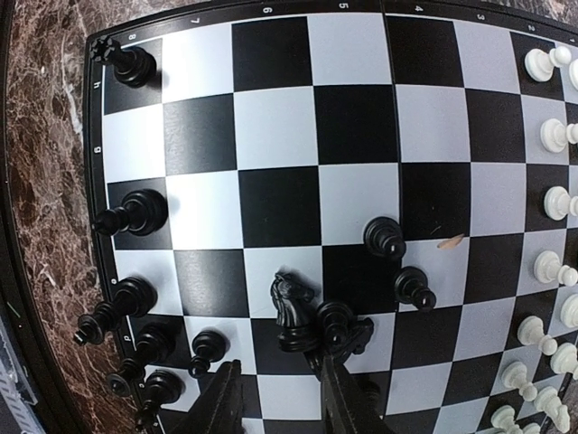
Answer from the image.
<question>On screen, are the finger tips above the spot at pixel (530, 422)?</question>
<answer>yep</answer>
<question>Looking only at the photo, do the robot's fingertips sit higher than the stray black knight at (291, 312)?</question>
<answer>nope</answer>
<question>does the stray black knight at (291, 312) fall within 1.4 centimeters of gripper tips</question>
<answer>nope</answer>
